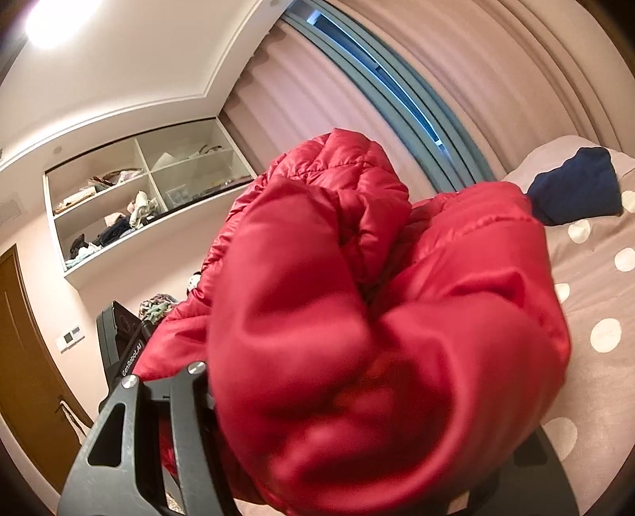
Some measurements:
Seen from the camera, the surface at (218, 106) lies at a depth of 170 centimetres.
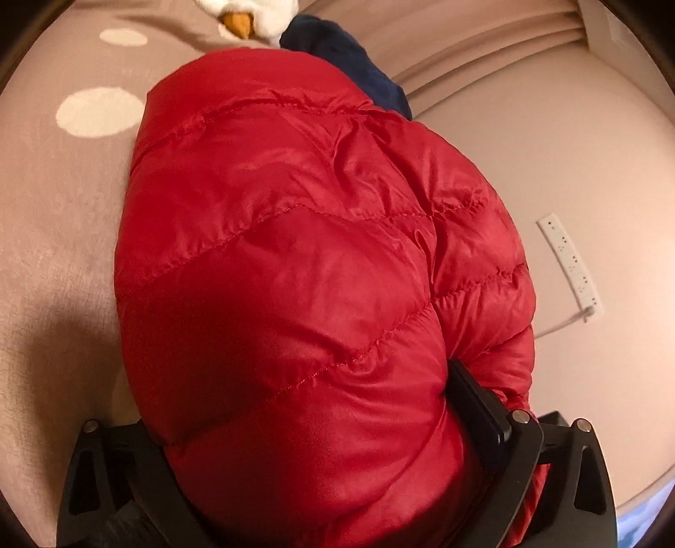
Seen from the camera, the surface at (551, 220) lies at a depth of 66 centimetres.
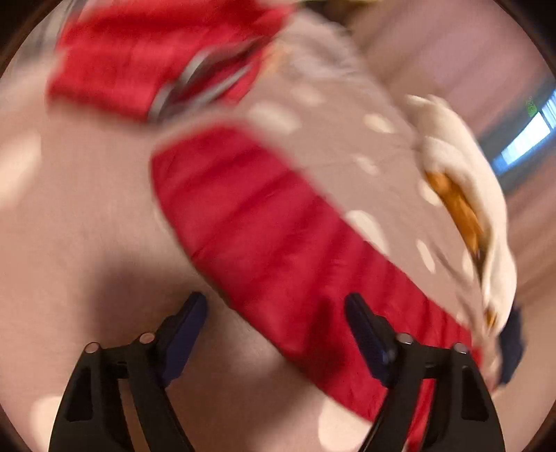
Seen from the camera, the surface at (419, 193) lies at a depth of 36 centimetres.
